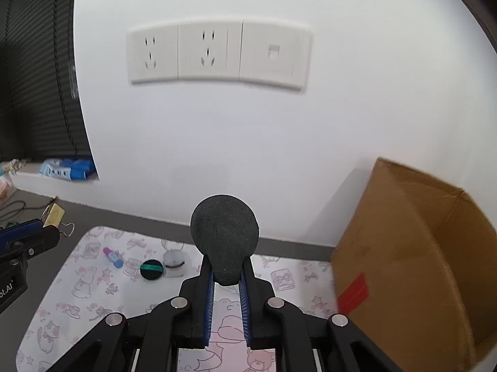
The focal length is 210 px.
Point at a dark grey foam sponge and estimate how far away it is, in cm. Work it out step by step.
Location: (223, 224)
Endpoints: (201, 252), (256, 221)
Span in the image = √((256 − 201)² + (252 − 221)²) = 63 px
True span ≈ 3.6 cm
Distance = focal length × true span / span in the image = 210 × 3.6 / 63 = 12.0 cm
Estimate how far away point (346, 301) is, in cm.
27.0
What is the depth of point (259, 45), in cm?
20.5
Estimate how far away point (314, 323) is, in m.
0.065
